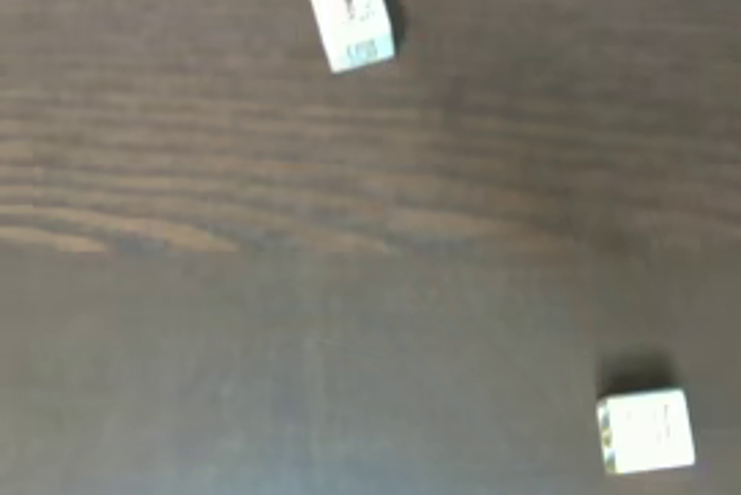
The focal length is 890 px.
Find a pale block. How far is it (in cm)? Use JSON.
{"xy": [646, 427], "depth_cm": 34.8}
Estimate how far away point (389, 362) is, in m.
0.391
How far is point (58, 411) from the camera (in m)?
0.398
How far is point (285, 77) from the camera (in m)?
0.420
